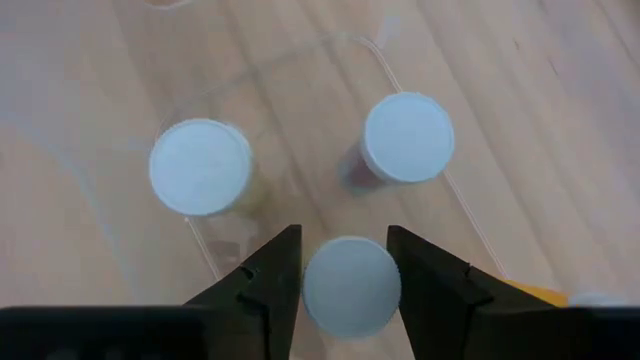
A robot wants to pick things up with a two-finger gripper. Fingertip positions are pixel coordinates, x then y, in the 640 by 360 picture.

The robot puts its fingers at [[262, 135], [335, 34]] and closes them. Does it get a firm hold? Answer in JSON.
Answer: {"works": false, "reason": "misses"}

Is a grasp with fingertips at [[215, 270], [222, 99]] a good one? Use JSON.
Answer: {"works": true}

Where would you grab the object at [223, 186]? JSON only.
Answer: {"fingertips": [[183, 241], [262, 125]]}

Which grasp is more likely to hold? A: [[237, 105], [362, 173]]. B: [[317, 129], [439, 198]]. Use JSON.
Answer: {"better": "B", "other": "finger_hits_object"}

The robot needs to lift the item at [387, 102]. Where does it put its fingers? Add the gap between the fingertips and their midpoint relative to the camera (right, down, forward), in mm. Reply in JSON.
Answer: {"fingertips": [[341, 106], [421, 211]], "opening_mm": 49, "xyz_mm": [24, -9, 120]}

